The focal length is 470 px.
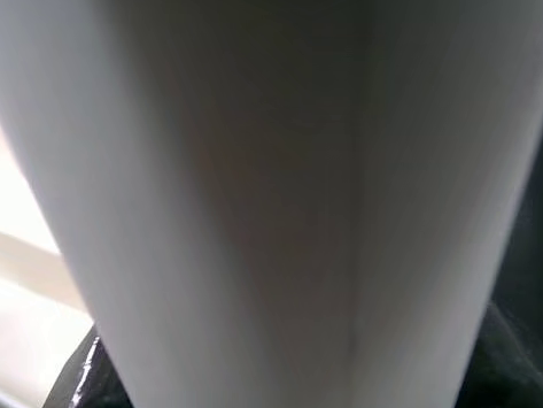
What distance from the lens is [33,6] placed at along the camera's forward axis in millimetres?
45

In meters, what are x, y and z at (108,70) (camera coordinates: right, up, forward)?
(-0.016, 0.013, 0.046)

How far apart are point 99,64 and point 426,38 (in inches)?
1.28

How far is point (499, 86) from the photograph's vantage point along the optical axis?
5.4cm

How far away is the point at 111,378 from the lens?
0.059 m

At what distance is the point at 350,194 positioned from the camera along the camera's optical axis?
5.2cm

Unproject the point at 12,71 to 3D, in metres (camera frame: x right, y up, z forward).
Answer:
(-0.029, 0.015, 0.051)

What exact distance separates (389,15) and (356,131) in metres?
0.011

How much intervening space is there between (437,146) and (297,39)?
0.020 meters

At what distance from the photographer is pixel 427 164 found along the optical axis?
5.3cm

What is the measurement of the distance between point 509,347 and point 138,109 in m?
0.055

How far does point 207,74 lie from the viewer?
0.149 ft

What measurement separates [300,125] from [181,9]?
16 millimetres

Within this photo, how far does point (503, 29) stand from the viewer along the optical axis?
51 mm

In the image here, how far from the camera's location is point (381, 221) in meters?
0.054

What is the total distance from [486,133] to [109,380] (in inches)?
2.17

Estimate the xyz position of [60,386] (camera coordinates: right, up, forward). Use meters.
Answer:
(-0.029, -0.025, 0.061)

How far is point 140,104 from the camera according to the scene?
0.047 metres
